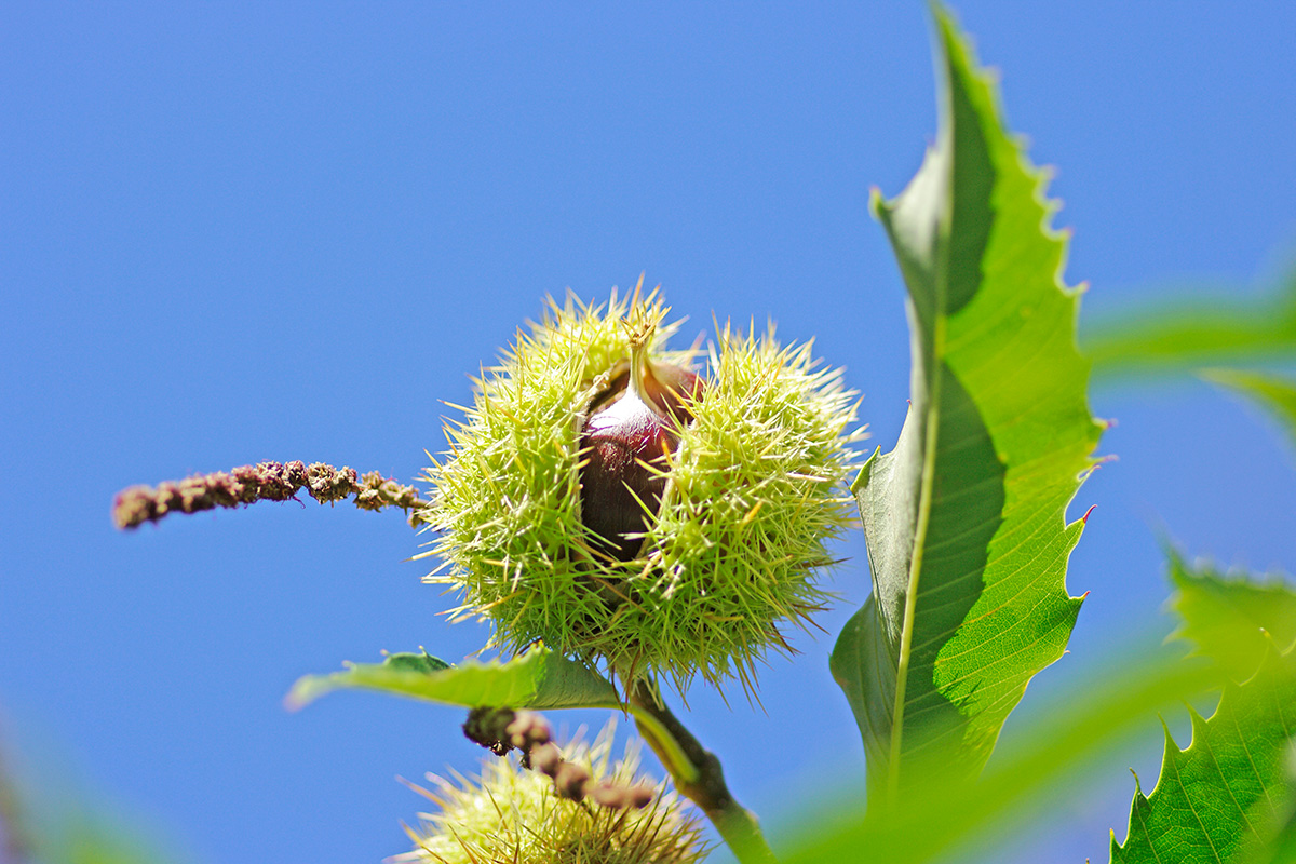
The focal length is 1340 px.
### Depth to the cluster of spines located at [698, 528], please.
The cluster of spines located at [698, 528] sits about 19.7 cm away.

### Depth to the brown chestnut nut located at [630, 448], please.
The brown chestnut nut located at [630, 448] sits about 21.0 cm away.

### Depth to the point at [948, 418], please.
The point at [948, 418] sits about 15.6 cm away.

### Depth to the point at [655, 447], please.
The point at [655, 447] sits about 21.0 cm away.

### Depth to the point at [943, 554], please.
The point at [943, 554] sits about 17.7 cm away.

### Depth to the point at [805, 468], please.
The point at [805, 468] sits about 21.0 cm away.

